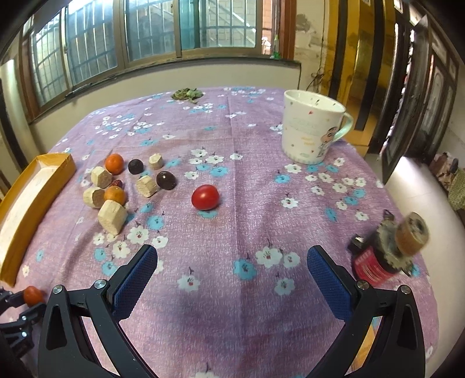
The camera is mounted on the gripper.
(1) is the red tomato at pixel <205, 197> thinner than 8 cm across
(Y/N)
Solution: Y
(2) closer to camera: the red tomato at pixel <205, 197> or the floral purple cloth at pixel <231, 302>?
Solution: the floral purple cloth
